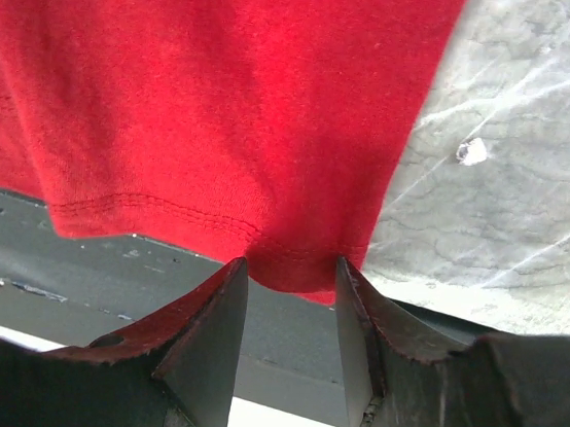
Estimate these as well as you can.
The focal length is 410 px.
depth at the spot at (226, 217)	14.7 cm.
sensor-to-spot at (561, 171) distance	11.5 cm.
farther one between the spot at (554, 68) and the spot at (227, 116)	The spot at (227, 116).
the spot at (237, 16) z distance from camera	10.6 cm.
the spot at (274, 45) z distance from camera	10.9 cm.
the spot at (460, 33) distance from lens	10.0 cm.
